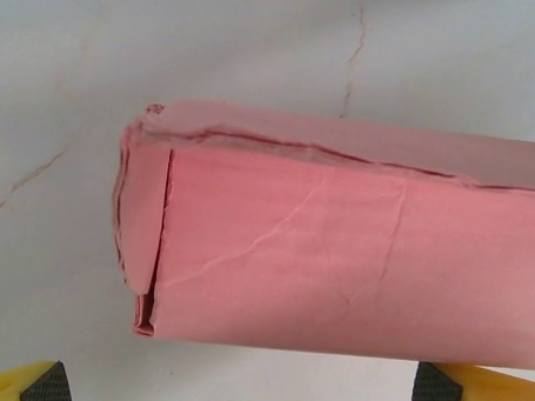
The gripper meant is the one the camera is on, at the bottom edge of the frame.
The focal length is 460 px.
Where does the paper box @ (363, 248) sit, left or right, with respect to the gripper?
Right

